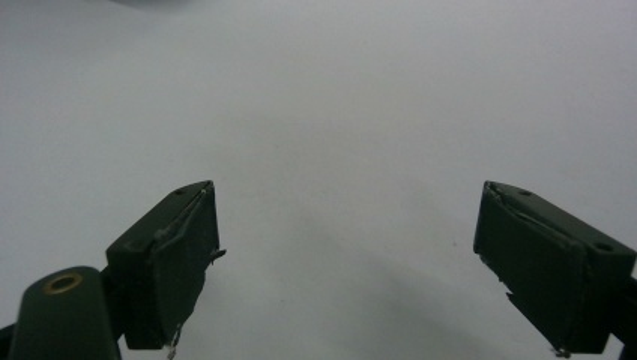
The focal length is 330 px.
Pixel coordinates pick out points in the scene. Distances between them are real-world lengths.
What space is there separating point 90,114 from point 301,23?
5.41 inches

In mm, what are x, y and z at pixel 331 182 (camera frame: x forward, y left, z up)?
(153, -7, -1)

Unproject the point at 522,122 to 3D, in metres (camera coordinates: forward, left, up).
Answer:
(0.182, -0.115, 0.033)

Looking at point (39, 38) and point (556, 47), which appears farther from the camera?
point (556, 47)

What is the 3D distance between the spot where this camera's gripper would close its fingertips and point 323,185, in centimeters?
4.1

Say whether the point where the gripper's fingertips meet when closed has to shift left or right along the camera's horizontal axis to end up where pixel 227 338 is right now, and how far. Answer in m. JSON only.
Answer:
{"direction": "left", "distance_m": 0.042}

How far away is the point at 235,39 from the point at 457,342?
19.9 centimetres

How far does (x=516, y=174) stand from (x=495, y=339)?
8.1 centimetres

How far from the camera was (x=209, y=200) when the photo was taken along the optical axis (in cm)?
8.8

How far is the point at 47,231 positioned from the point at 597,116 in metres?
0.287

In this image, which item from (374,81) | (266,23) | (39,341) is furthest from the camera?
(266,23)

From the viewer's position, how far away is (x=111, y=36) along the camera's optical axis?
0.648 feet

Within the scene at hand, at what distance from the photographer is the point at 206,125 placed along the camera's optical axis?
16.6 centimetres

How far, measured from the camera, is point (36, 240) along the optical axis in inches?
5.13

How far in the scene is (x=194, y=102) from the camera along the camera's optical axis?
173 mm

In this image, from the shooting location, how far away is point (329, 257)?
5.33 inches

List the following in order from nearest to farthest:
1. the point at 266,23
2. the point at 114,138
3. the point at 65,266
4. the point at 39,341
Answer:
the point at 39,341, the point at 65,266, the point at 114,138, the point at 266,23

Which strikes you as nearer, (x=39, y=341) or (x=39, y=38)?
(x=39, y=341)

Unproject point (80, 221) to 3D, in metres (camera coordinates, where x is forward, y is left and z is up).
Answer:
(0.136, 0.099, -0.017)

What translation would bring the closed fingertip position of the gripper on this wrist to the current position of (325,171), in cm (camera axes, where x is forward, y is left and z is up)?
(4.4, 0.5, 1.3)

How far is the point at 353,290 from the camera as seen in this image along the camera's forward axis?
0.129 meters

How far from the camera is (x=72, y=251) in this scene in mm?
129

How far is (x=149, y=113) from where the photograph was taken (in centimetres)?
16.7

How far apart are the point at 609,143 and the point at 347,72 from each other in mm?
150

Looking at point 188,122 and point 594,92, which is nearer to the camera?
point 188,122

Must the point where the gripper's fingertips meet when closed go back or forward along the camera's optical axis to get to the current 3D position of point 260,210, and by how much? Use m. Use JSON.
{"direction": "forward", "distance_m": 0.031}

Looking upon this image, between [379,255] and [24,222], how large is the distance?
0.484 feet
